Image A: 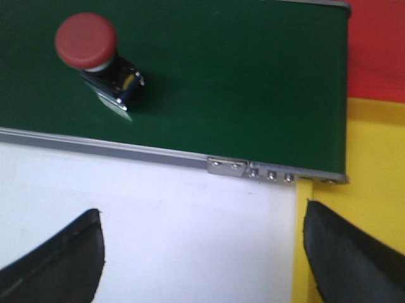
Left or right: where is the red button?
left
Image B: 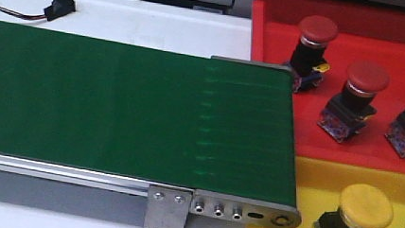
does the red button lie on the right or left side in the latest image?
right
